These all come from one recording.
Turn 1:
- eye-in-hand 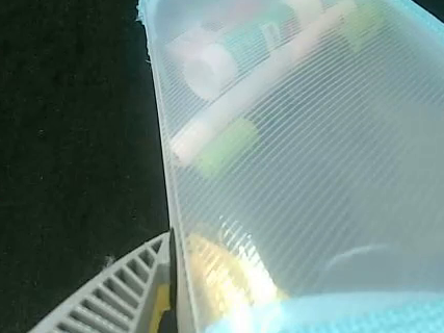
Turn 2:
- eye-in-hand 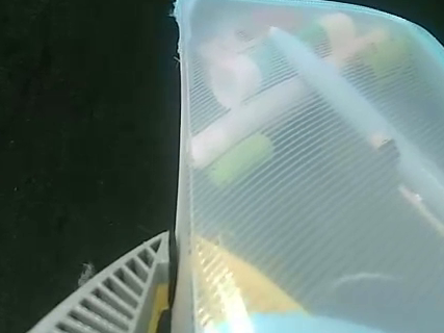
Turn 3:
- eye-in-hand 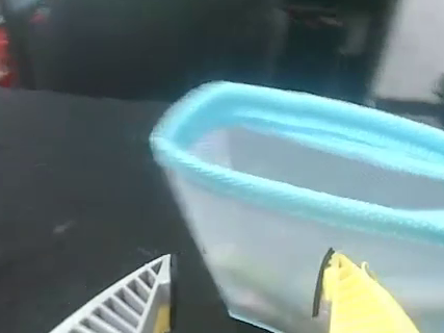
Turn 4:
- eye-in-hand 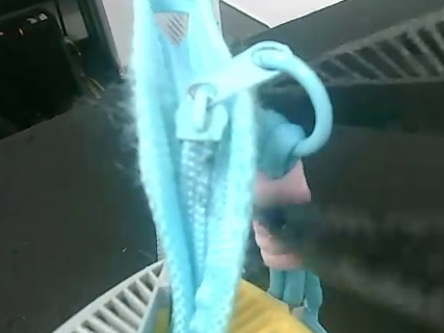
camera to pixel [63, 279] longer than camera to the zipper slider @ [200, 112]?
yes

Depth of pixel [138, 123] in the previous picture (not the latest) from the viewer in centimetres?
50.7 centimeters

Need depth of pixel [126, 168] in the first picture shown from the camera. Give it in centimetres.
23.4 centimeters

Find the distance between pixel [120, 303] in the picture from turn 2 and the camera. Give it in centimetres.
10.6 centimeters

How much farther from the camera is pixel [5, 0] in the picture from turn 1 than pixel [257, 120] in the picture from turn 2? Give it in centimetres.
4.0 centimeters

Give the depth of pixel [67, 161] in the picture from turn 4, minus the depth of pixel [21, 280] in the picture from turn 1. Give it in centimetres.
19.2 centimeters

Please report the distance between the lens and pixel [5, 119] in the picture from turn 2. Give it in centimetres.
23.6 centimeters

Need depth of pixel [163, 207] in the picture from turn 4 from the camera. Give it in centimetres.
9.9 centimeters

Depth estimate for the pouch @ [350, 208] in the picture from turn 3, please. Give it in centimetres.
14.2 centimeters

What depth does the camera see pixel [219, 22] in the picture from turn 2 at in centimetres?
23.7 centimeters

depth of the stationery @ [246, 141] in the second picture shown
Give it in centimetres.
20.3 centimeters

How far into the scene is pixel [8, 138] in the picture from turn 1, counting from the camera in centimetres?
23.5 centimeters

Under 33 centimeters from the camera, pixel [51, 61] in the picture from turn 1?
yes

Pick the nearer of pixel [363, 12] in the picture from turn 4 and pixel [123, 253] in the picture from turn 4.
pixel [123, 253] in the picture from turn 4

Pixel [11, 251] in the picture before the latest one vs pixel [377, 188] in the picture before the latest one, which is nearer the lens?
pixel [377, 188] in the picture before the latest one

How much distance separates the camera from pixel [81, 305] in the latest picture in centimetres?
30.9 centimeters

